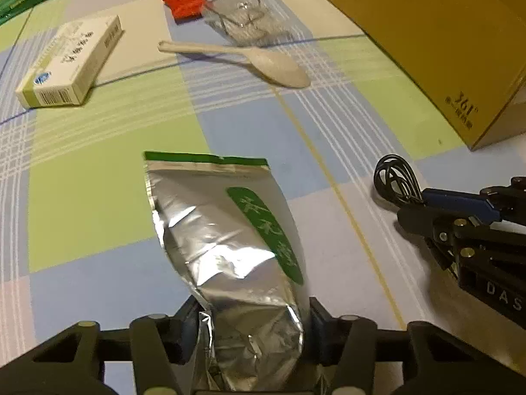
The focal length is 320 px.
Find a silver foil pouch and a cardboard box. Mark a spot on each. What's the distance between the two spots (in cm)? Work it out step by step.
Silver foil pouch: at (225, 226), depth ~ 13.9 cm
Cardboard box: at (481, 46), depth ~ 17.8 cm
Difference across the image ~ 23.7 cm
Depth difference = 17.8 - 13.9 = 3.9 cm
Straight-line distance = sqrt(difference across the image**2 + depth difference**2) = sqrt(23.7**2 + 3.9**2) = 24.0 cm
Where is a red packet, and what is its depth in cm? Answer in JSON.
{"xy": [186, 2], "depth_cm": 29.4}
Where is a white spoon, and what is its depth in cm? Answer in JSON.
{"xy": [277, 66], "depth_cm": 25.0}
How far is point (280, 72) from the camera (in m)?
0.252
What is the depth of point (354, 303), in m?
0.180
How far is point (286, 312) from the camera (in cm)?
12.4
